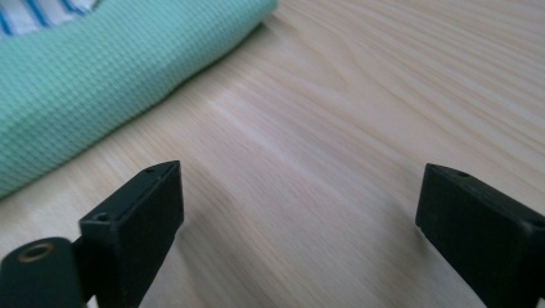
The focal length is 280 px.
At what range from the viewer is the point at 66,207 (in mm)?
109

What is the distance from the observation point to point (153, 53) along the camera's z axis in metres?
0.111

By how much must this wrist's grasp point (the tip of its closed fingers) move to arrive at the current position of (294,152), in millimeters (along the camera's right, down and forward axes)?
(1, -9, 7)

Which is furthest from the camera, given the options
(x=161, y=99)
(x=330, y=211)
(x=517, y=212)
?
(x=161, y=99)

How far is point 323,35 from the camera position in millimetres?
153

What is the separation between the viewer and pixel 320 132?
0.406 ft

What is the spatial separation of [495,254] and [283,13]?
150mm

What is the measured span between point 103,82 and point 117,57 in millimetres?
11

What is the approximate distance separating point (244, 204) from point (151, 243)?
4.5 cm

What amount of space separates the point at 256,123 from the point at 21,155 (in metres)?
0.088

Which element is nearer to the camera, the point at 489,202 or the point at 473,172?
the point at 489,202

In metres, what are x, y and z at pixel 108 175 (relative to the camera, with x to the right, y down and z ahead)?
(-0.067, 0.008, 0.115)

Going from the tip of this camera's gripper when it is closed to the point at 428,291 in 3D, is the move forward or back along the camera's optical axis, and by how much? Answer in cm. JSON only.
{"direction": "back", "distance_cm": 1.8}

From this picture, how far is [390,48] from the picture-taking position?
5.83 inches

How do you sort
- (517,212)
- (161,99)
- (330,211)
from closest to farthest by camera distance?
(517,212), (330,211), (161,99)

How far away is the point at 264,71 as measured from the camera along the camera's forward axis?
0.461 feet

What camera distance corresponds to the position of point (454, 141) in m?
0.121

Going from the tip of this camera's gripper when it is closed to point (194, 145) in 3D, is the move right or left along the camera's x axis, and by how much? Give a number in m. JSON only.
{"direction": "left", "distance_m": 0.042}

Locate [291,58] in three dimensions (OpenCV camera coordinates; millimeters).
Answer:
(10, -50, 145)

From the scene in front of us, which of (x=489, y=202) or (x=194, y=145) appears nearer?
(x=489, y=202)

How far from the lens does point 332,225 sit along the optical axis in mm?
105

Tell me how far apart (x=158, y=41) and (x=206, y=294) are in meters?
0.097

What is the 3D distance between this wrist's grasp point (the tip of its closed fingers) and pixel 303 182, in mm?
5

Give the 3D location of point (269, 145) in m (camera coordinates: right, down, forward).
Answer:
(-0.001, -0.004, 0.121)

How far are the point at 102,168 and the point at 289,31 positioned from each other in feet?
0.382

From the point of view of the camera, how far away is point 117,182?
113mm

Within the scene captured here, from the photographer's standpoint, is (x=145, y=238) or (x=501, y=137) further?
(x=501, y=137)
